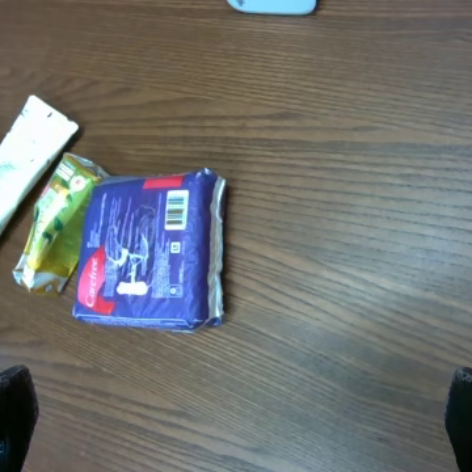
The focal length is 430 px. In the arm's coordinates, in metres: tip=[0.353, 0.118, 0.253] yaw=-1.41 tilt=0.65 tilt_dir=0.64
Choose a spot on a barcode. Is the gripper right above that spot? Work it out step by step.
Barcode: at (177, 196)
Where the gripper would land: (348, 320)
Offset right in the image ≈ -0.127 m
Offset up in the image ≈ 0.098 m
Image right, in the arm's axes = (cos(yaw), sin(yaw)) = (cos(-1.41), sin(-1.41)) = (0.160, -0.987)
Image up, in the arm's axes = (-sin(yaw), cos(yaw)) = (0.987, 0.160)
Move = offset right * image right + offset up * image up = -0.127 * (0.160, -0.987) + 0.098 * (0.987, 0.160) = (0.076, 0.141) m
Target = tip + move = (0.353, 0.118) + (0.076, 0.141) = (0.429, 0.259) m
Distance to move = sqrt(0.076^2 + 0.141^2) = 0.160 m
Lined up (within 0.02 m)? 0.160 >= 0.02, so no
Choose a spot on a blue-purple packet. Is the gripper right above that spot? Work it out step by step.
Blue-purple packet: at (151, 256)
Where the gripper would land: (348, 320)
Offset right in the image ≈ -0.148 m
Offset up in the image ≈ 0.049 m
Image right, in the arm's axes = (cos(yaw), sin(yaw)) = (cos(-1.41), sin(-1.41)) = (0.160, -0.987)
Image up, in the arm's axes = (-sin(yaw), cos(yaw)) = (0.987, 0.160)
Move = offset right * image right + offset up * image up = -0.148 * (0.160, -0.987) + 0.049 * (0.987, 0.160) = (0.025, 0.154) m
Target = tip + move = (0.353, 0.118) + (0.025, 0.154) = (0.378, 0.272) m
Distance to move = sqrt(0.025^2 + 0.154^2) = 0.156 m
Lined up (within 0.02 m)? 0.156 >= 0.02, so no
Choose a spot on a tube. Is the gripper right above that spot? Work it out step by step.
Tube: at (42, 130)
Where the gripper would land: (348, 320)
Offset right in the image ≈ -0.311 m
Offset up in the image ≈ 0.190 m
Image right, in the arm's axes = (cos(yaw), sin(yaw)) = (cos(-1.41), sin(-1.41)) = (0.160, -0.987)
Image up, in the arm's axes = (-sin(yaw), cos(yaw)) = (0.987, 0.160)
Move = offset right * image right + offset up * image up = -0.311 * (0.160, -0.987) + 0.190 * (0.987, 0.160) = (0.138, 0.337) m
Target = tip + move = (0.353, 0.118) + (0.138, 0.337) = (0.491, 0.455) m
Distance to move = sqrt(0.138^2 + 0.337^2) = 0.364 m
Lined up (within 0.02 m)? 0.364 >= 0.02, so no
